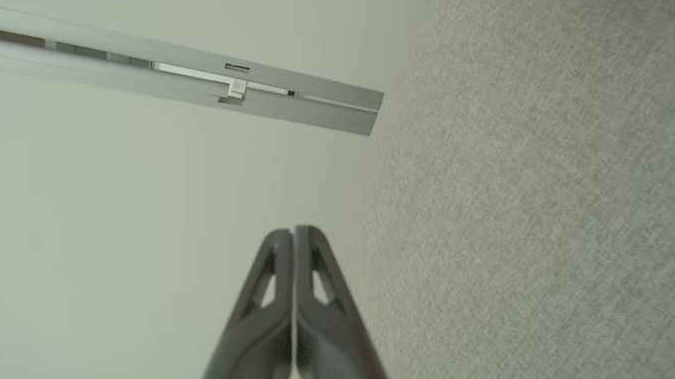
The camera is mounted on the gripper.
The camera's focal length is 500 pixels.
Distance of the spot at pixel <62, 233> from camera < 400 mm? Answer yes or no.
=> No.
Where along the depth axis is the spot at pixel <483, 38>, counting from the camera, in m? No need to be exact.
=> 0.29 m.
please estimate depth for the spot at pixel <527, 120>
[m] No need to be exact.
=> 0.24 m.
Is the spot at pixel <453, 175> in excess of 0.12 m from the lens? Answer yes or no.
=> Yes.
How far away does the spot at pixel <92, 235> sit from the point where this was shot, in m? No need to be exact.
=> 0.83 m.
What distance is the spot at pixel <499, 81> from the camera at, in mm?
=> 265 mm.
